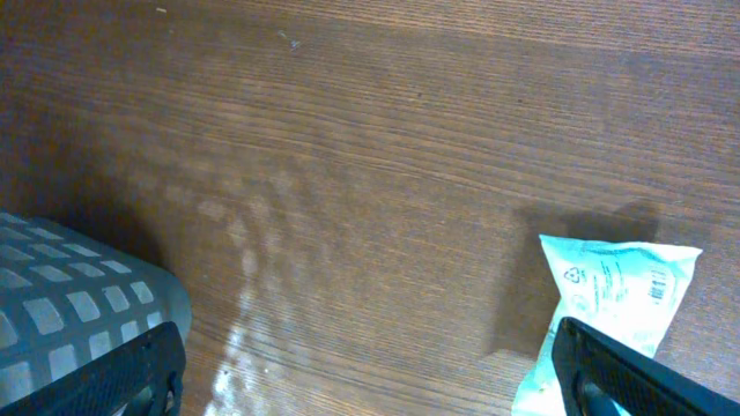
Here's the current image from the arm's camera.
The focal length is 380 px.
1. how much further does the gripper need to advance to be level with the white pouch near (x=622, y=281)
Looks like 9.8 cm.
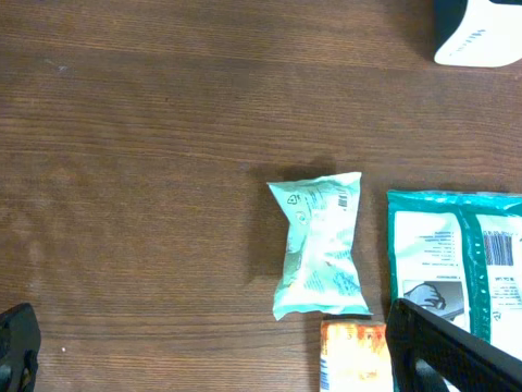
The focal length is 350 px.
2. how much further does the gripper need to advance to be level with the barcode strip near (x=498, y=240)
Looks like 20.3 cm.
